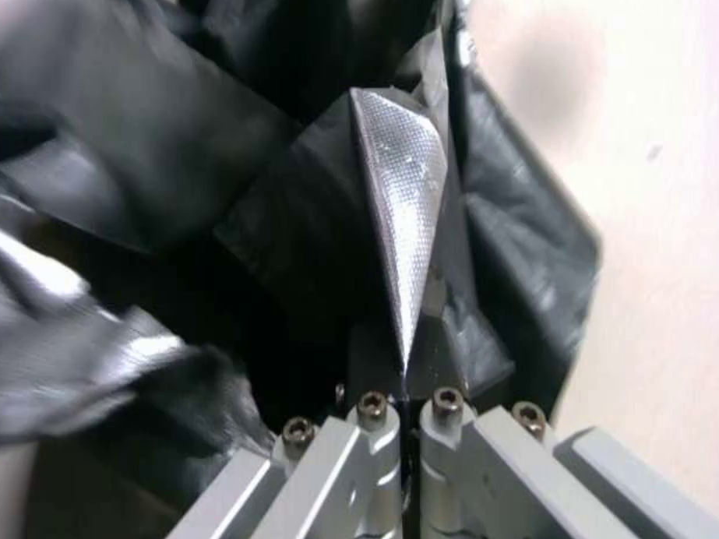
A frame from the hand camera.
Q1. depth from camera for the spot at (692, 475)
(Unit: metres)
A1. Estimated at 0.226 metres.

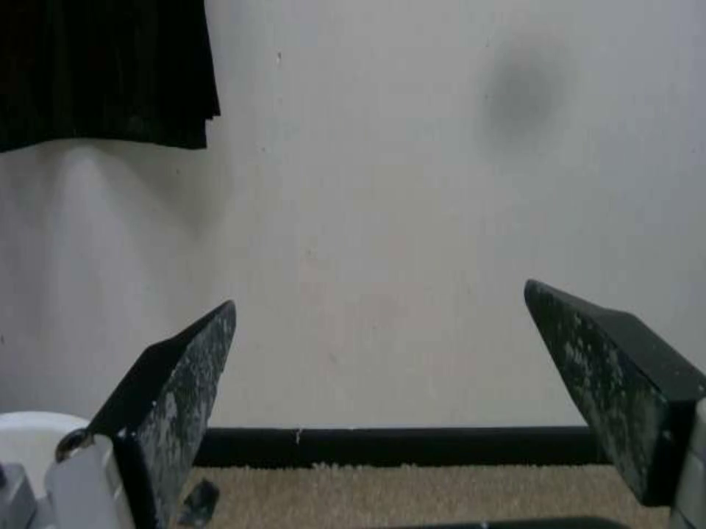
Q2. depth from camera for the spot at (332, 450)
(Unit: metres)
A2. Estimated at 0.542 metres.

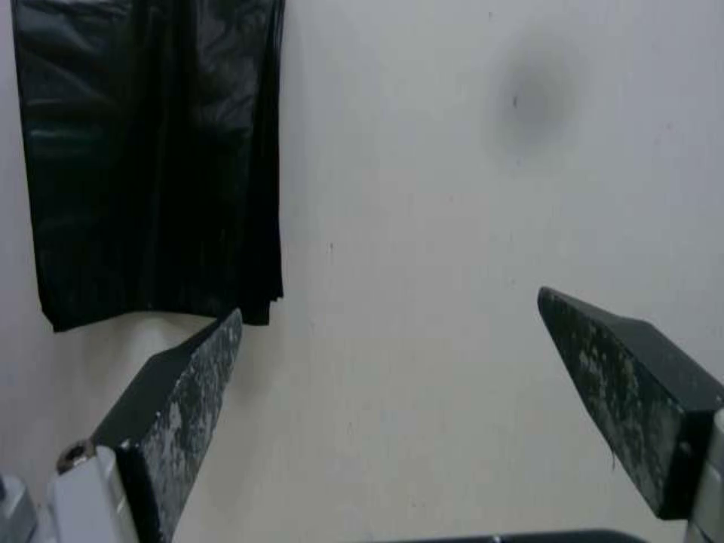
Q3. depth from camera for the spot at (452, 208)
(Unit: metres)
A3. Estimated at 0.437 metres.

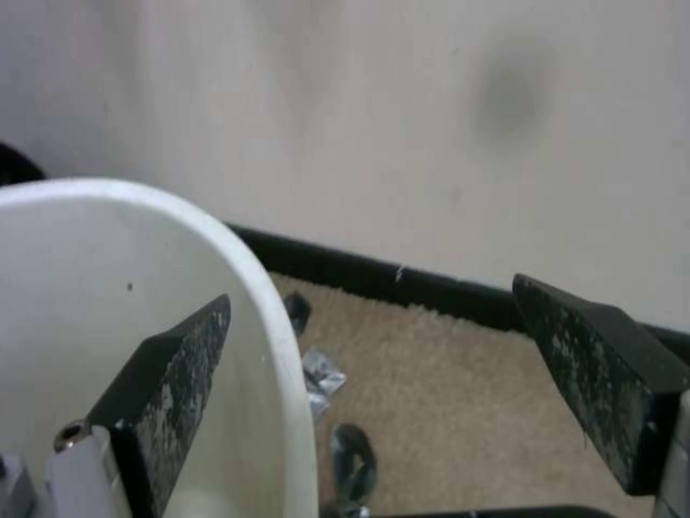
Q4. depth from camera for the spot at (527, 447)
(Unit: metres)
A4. Estimated at 0.383 metres.

